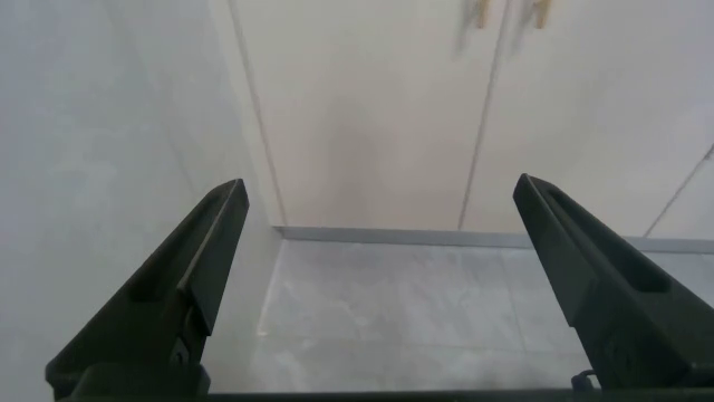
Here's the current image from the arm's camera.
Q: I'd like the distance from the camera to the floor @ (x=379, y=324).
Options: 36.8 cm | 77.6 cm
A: 77.6 cm
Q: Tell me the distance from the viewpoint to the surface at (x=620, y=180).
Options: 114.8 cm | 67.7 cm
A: 67.7 cm
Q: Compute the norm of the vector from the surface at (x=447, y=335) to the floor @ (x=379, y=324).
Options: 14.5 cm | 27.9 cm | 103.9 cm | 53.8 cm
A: 14.5 cm
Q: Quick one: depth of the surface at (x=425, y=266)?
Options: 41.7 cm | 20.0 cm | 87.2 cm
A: 87.2 cm
